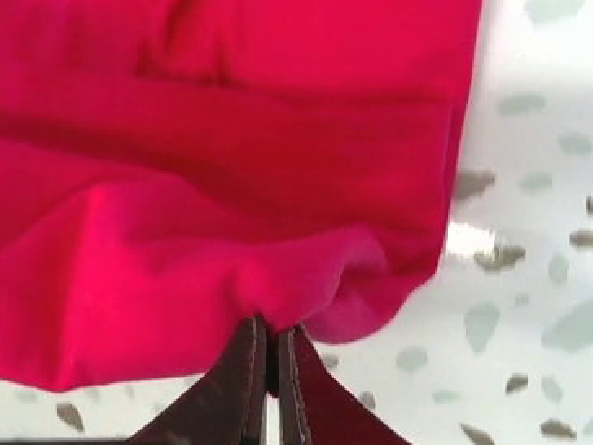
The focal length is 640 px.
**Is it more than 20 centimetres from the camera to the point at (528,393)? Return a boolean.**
True

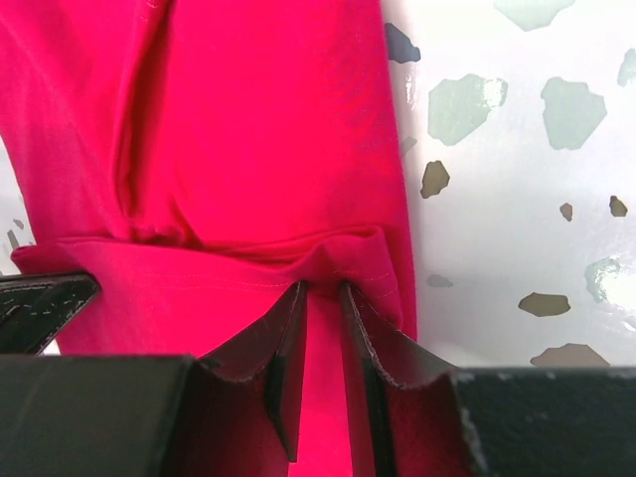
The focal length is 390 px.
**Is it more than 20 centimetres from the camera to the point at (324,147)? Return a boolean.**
False

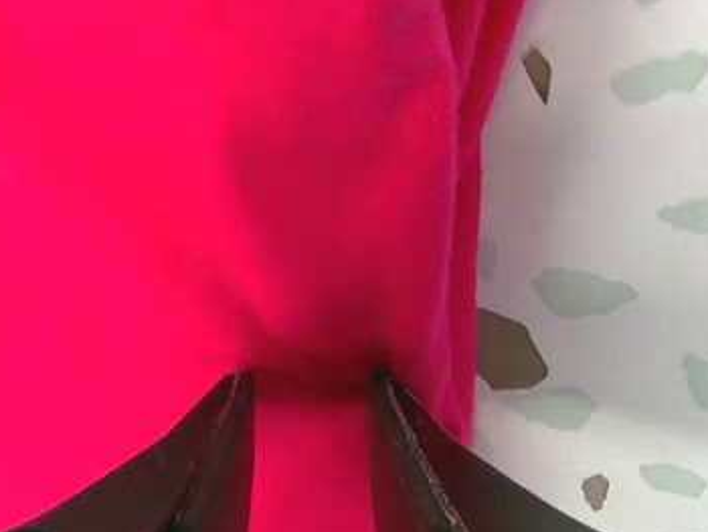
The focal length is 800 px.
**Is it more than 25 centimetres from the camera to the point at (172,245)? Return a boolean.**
False

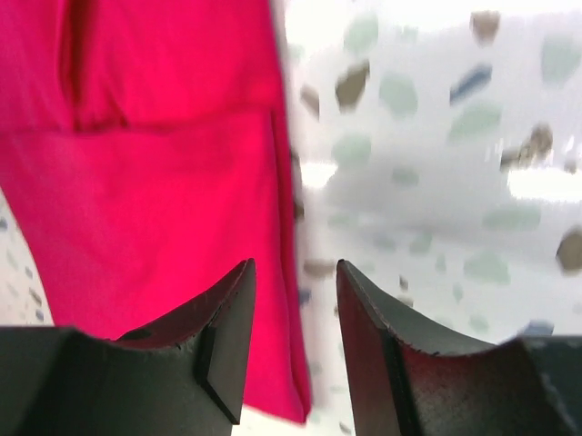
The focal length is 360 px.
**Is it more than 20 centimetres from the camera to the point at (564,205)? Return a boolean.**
False

